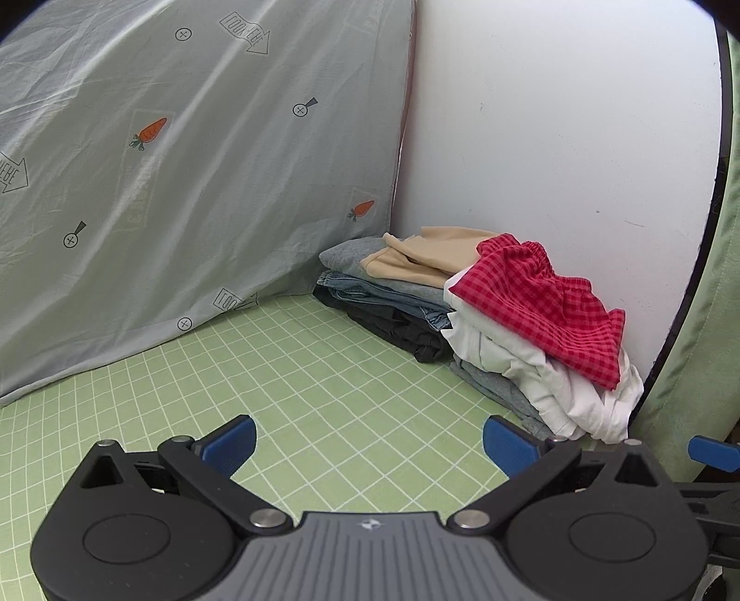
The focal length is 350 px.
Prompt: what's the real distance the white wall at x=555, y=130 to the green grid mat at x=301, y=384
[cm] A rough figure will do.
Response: 63

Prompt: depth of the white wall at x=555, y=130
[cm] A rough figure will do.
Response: 48

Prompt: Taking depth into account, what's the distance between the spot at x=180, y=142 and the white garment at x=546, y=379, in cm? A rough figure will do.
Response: 69

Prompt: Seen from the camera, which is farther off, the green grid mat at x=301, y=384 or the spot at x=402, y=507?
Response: green grid mat at x=301, y=384

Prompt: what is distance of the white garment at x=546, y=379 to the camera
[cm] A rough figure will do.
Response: 40

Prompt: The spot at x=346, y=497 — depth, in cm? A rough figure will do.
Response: 37

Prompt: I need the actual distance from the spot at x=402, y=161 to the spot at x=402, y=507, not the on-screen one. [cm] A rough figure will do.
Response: 76

